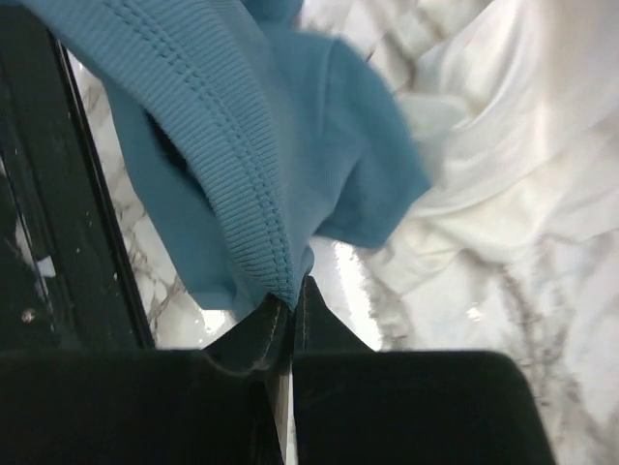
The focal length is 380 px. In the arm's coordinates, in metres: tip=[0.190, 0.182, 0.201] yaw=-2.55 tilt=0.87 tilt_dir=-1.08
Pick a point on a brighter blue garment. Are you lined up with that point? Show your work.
Brighter blue garment: pixel (269, 142)
Where the gripper would land if it went straight down: (282, 257)
Error right in the picture ≈ -0.009 m
Error up in the picture ≈ 0.046 m
Picture right, in the arm's axes = (cos(yaw), sin(yaw)) = (cos(-2.55), sin(-2.55)) = (-0.830, -0.558)
Picture up, in the arm's axes = (-sin(yaw), cos(yaw)) = (0.558, -0.830)
Move = error right × picture right + error up × picture up = -0.009 × (-0.830, -0.558) + 0.046 × (0.558, -0.830) = (0.033, -0.033) m
Goal = tip + move = (0.190, 0.182) + (0.033, -0.033) = (0.223, 0.149) m
Distance to move = √(0.033² + (-0.033)²) = 0.047 m
Lined up (within 0.02 m)? 0.047 ≥ 0.02, so no
